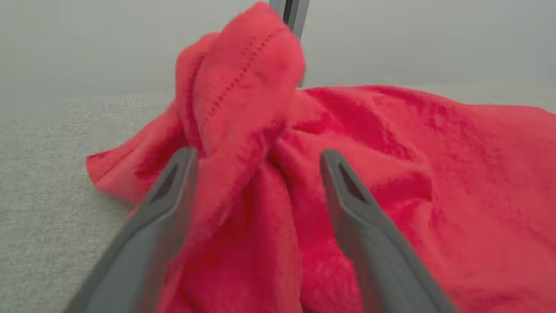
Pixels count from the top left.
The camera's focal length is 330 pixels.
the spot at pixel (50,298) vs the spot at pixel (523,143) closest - the spot at pixel (50,298)
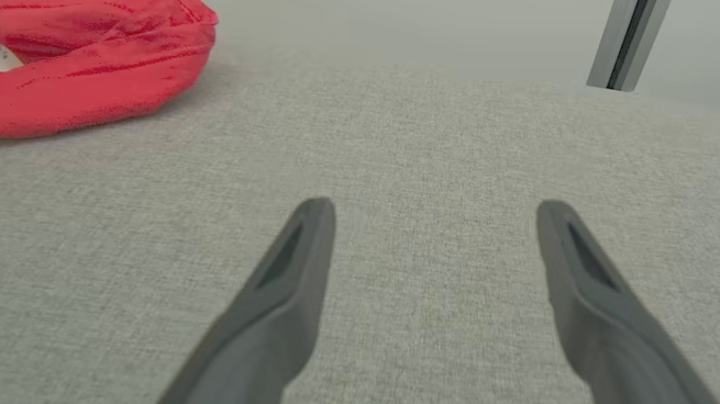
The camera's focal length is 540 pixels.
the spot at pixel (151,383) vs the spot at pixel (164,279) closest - the spot at pixel (151,383)
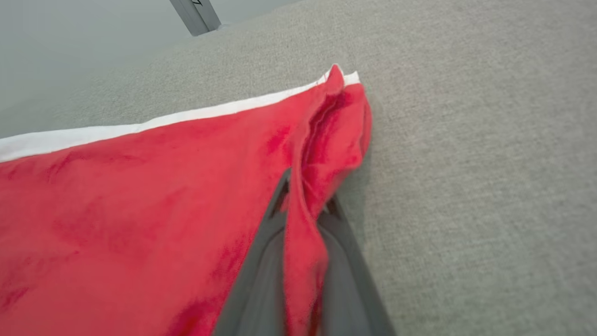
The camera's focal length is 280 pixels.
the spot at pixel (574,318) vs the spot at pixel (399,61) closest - the spot at pixel (574,318)
